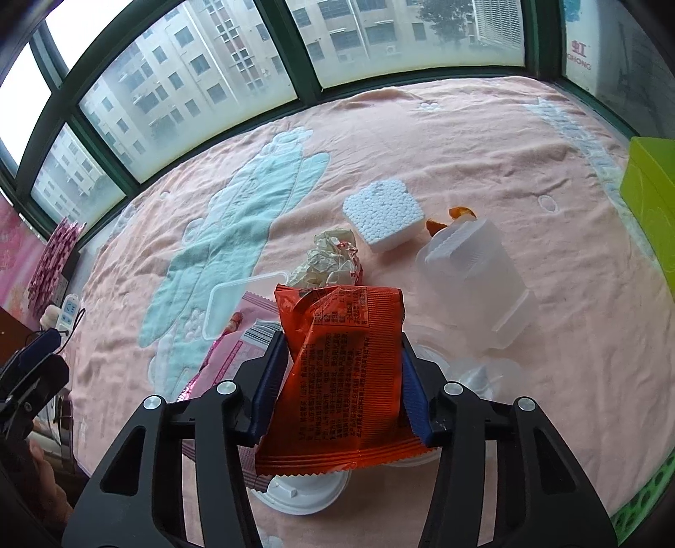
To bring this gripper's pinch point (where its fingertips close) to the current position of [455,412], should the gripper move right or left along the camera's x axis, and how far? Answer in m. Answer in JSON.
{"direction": "right", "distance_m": 0.034}

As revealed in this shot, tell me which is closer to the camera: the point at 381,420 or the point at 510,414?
the point at 510,414

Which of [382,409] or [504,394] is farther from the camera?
[504,394]

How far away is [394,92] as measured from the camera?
15.86 inches

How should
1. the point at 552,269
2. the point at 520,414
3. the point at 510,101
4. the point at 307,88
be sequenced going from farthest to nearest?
1. the point at 307,88
2. the point at 510,101
3. the point at 552,269
4. the point at 520,414

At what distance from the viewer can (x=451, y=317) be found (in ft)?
0.585

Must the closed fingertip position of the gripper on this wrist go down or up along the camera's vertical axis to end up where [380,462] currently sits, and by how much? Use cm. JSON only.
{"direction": "down", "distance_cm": 4.3}

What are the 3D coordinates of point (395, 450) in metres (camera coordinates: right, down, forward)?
(0.024, 0.077, 0.092)

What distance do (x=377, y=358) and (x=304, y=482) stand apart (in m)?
0.122

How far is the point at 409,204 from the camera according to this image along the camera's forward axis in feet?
0.708

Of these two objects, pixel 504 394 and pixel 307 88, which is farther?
pixel 307 88

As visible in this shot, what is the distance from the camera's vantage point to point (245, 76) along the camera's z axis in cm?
43.5

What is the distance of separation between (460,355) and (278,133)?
0.479 metres

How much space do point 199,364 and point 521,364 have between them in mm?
279

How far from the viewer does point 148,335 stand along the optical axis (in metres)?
0.267

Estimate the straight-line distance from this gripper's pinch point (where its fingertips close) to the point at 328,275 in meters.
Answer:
0.060

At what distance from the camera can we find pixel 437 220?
0.750 feet

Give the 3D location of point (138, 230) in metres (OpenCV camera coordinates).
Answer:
(-0.439, -0.091, 0.439)

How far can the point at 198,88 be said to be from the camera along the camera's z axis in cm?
43.3

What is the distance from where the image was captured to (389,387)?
0.335 feet

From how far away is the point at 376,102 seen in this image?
0.410 m

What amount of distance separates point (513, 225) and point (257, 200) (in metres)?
0.305

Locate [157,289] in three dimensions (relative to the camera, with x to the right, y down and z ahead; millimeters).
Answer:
(-262, 25, 308)

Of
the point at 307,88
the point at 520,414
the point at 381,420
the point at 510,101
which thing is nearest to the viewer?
the point at 520,414

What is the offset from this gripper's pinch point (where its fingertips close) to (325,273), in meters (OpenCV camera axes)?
(-0.011, -0.036, 0.049)

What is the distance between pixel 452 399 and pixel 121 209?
3.028 ft

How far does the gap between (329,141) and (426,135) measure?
0.485 ft
